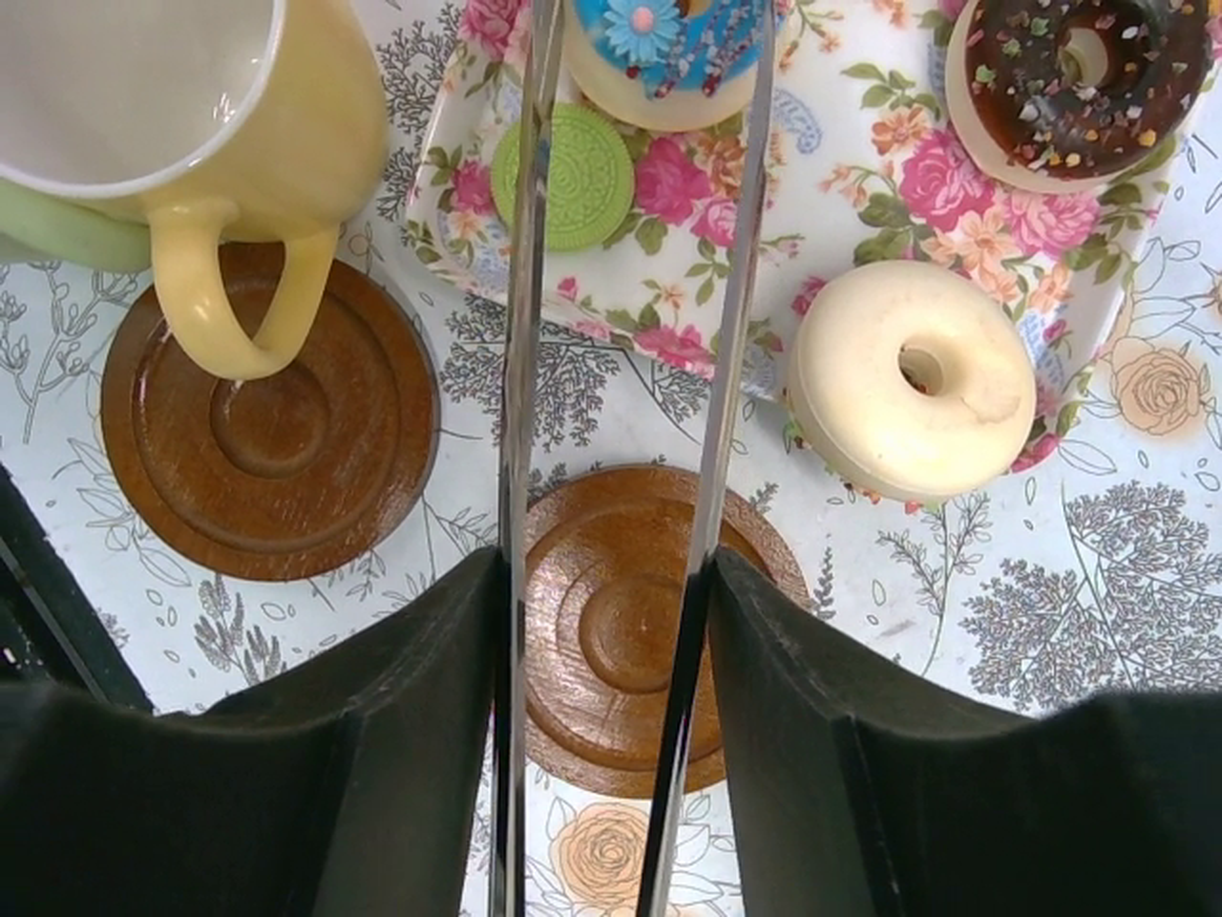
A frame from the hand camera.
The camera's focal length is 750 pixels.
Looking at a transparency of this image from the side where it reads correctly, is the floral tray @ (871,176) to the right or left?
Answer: right
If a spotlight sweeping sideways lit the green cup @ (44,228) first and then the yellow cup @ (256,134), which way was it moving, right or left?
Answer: right
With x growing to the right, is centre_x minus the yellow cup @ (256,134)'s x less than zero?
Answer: no
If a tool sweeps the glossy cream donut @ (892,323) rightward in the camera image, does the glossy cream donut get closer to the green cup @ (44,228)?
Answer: no
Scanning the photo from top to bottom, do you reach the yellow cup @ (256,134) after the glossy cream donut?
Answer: no
